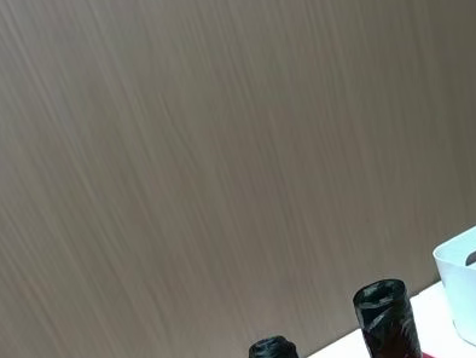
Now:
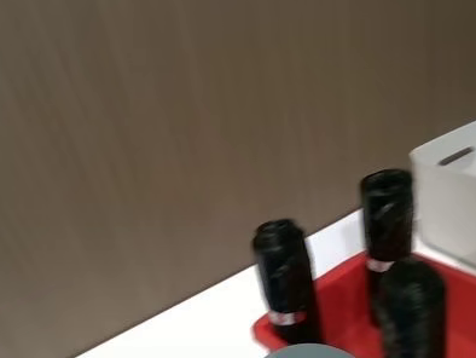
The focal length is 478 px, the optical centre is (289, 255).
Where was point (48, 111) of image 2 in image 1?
[93, 244]
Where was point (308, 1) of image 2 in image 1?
[323, 122]
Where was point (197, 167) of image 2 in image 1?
[228, 278]
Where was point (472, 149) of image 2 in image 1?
out of view
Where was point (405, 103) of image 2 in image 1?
[437, 197]
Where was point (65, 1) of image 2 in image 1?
[105, 156]
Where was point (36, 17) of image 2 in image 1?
[82, 171]
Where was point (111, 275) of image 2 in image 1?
out of view
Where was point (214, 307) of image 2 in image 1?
out of view
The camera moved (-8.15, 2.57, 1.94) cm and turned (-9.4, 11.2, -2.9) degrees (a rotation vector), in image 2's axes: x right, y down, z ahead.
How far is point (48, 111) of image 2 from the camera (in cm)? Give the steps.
Same point in image 1: (93, 244)
Lens distortion: small
Corrected for the turn = (93, 244) rotated by (9.4, -11.2, 2.9) degrees = (-30, 145)
Disparity in x = -30 - 48 = -78 px
Pixels from centre = -30 - 289 = -319 px
Depth = (focal length × move right - pixels from centre × move ahead) / disparity = (478 × (-8.15) - (-319) × 1.94) / (-78) = (-3895.7 - (-618.86)) / (-78) = -3276.84 / (-78) = 42.0 cm
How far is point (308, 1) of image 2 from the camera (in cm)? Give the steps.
Same point in image 1: (323, 122)
Lens distortion: small
Corrected for the turn = (323, 122) rotated by (9.4, -11.2, 2.9) degrees = (237, 31)
Disparity in x = 237 - 308 = -71 px
Pixels from centre = 237 - 289 = -52 px
Depth = (focal length × move right - pixels from centre × move ahead) / disparity = (478 × (-8.15) - (-52) × 1.94) / (-71) = (-3895.7 - (-100.88)) / (-71) = -3794.82 / (-71) = 53.4 cm
